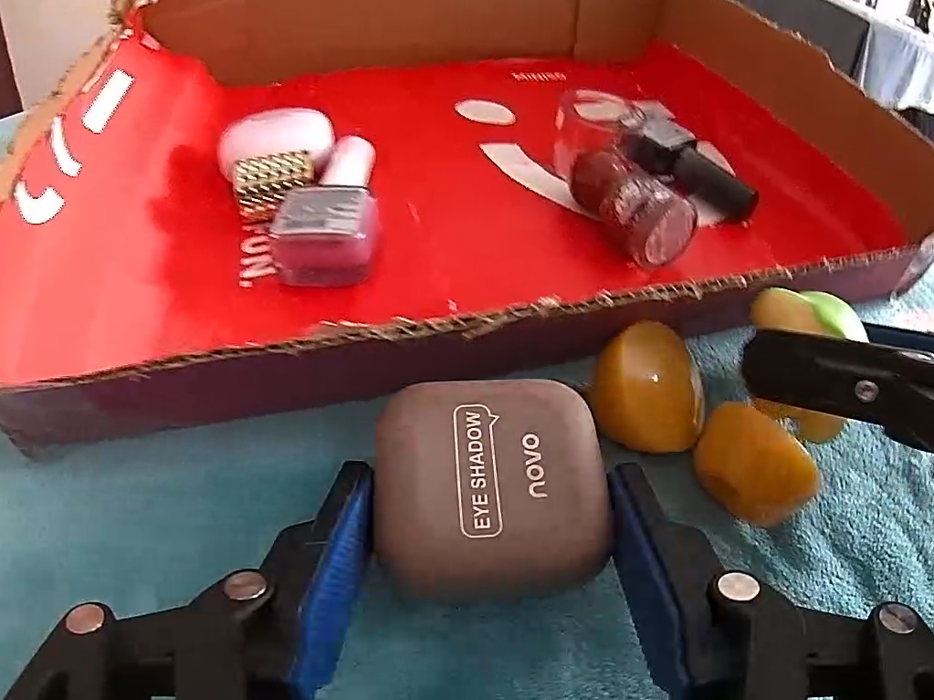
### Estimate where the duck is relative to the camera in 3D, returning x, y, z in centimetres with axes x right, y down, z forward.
(5.3, 1.9, 14.4)

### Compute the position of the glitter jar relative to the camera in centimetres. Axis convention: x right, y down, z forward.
(5.3, -4.8, 19.4)

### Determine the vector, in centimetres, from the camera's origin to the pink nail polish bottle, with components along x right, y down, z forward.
(-5.2, -3.3, 17.4)

